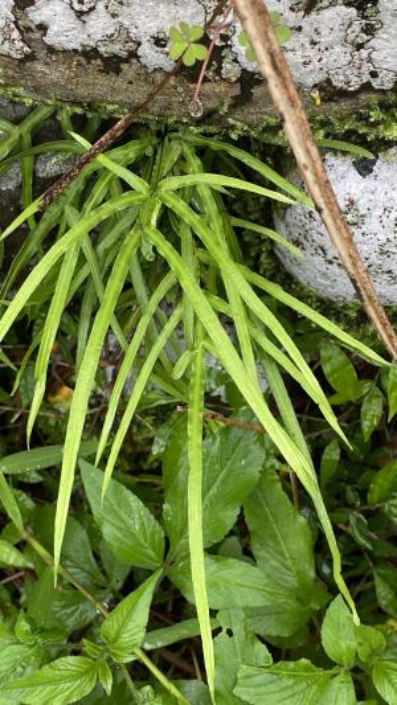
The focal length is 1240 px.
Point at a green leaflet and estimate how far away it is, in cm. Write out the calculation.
Location: (217, 482)
Edges: (171, 549), (244, 417)
Apparent size = sqrt((244 - 171)^2 + (549 - 417)^2) = 151 px
True size: about 7.6 cm
Distance from the camera = focal length * true size / apparent size = 1240 * 7.6 / 151 = 62.4 cm
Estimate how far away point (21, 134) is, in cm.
63.6
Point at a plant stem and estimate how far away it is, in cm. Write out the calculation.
Location: (105, 614)
Edges: (25, 532), (183, 704)
Apparent size = sqrt((183 - 25)^2 + (704 - 532)^2) = 234 px
True size: about 12.4 cm
Distance from the camera = focal length * true size / apparent size = 1240 * 12.4 / 234 = 65.7 cm
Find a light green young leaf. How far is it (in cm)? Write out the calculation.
Location: (246, 380)
Edges: (167, 197), (357, 618)
Apparent size = sqrt((357 - 167)^2 + (618 - 197)^2) = 462 px
True size: about 19.5 cm
Distance from the camera = focal length * true size / apparent size = 1240 * 19.5 / 462 = 52.3 cm
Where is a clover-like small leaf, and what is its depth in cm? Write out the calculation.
Location: (187, 44)
Edges: (180, 23), (192, 65)
Apparent size = sqrt((192 - 180)^2 + (65 - 23)^2) = 44 px
True size: about 1.9 cm
Distance from the camera = focal length * true size / apparent size = 1240 * 1.9 / 44 = 53.5 cm
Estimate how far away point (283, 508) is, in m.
0.650
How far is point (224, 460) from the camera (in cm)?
62.7
